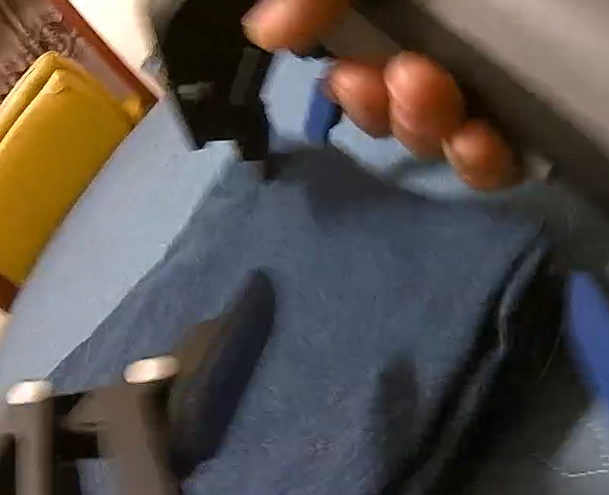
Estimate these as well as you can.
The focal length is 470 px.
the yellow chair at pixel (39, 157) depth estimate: 155.5 cm
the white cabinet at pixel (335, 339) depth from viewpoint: not visible
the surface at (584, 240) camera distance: 16.8 cm
